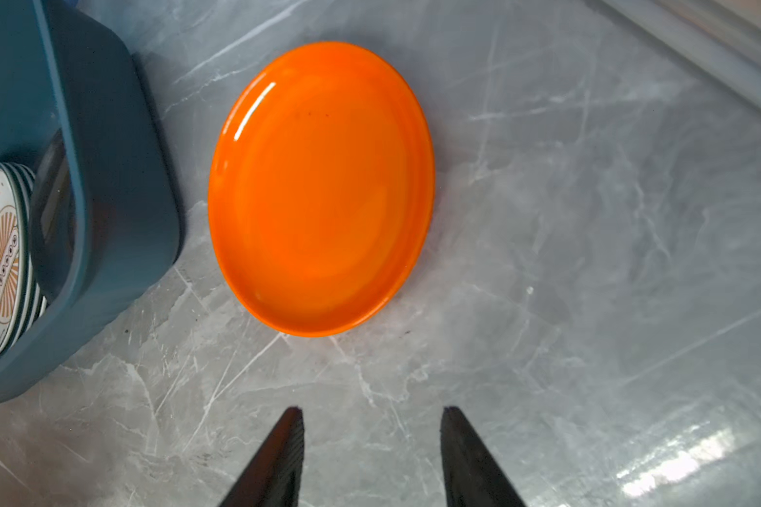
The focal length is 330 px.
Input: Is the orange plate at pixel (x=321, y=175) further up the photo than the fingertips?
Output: Yes.
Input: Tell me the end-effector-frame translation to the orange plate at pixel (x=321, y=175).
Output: To get to the orange plate: 2.7 centimetres left, 3.0 centimetres up and 12.9 centimetres forward.
